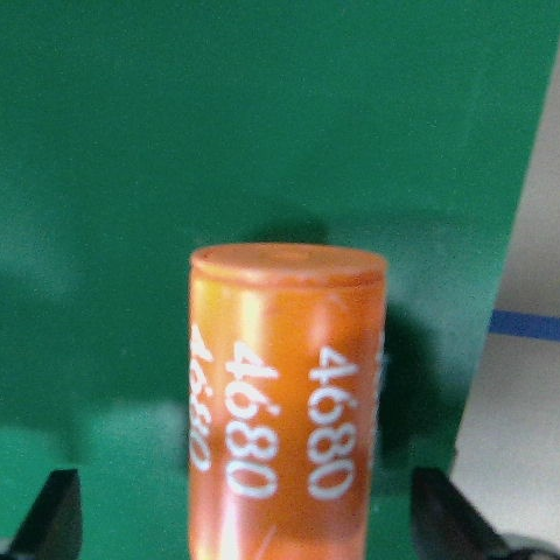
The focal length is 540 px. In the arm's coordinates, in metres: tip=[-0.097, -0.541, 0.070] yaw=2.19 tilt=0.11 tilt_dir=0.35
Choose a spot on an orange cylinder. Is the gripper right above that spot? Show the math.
Orange cylinder: pixel (286, 397)
Where the gripper would land: (247, 473)
Gap right in the picture ≈ 0.007 m
Gap up in the picture ≈ 0.042 m
Picture right, in the arm's axes = (cos(yaw), sin(yaw)) = (cos(2.19), sin(2.19)) = (-0.580, 0.814)
Picture up, in the arm's axes = (-sin(yaw), cos(yaw)) = (-0.814, -0.580)
Move = gap right * picture right + gap up * picture up = 0.007 * (-0.580, 0.814) + 0.042 * (-0.814, -0.580) = (-0.038, -0.019) m
Target = tip + move = (-0.097, -0.541) + (-0.038, -0.019) = (-0.135, -0.560) m
Distance to move = sqrt((-0.038)^2 + (-0.019)^2) = 0.042 m
Lined up (within 0.02 m)? 0.042 >= 0.02, so no
